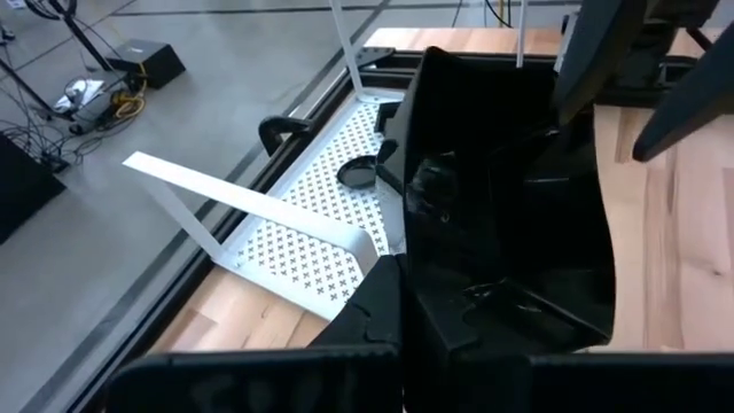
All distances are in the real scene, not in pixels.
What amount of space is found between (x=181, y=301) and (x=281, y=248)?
113 mm

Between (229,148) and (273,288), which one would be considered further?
(229,148)

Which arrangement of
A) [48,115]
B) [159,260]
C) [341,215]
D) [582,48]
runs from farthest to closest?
[48,115], [159,260], [341,215], [582,48]

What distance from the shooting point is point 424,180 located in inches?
4.97

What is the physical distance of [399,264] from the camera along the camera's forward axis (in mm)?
101

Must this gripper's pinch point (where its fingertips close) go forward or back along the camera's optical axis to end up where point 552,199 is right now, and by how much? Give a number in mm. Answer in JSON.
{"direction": "forward", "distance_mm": 24}

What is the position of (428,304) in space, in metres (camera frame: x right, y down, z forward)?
(0.012, 0.020, 0.077)

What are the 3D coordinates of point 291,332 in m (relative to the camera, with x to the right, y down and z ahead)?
(-0.071, 0.111, 0.336)

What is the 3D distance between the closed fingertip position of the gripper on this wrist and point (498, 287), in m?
0.043

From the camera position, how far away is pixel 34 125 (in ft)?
8.275

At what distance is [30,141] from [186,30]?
1699mm

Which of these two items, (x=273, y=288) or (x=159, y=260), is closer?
(x=273, y=288)

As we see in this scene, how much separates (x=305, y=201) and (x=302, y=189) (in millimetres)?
21

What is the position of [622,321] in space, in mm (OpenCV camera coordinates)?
(193, 86, 281)

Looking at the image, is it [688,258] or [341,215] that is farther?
[341,215]

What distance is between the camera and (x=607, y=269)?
12.7 centimetres

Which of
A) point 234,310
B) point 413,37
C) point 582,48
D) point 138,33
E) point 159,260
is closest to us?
point 582,48

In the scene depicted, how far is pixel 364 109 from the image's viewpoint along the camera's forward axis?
20.94 inches

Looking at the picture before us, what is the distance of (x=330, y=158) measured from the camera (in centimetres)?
47.8

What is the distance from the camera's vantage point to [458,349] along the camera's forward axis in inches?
2.38

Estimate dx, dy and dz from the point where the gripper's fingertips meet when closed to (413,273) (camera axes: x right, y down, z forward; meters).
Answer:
(0.001, -0.003, -0.016)

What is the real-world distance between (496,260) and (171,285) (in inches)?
14.07

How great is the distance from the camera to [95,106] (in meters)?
2.610

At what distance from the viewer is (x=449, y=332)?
6.6 cm

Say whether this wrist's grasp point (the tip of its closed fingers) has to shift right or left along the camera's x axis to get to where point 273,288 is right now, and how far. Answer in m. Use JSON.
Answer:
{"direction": "left", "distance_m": 0.105}

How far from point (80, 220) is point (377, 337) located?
8.071ft

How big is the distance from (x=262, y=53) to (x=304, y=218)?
2.985m
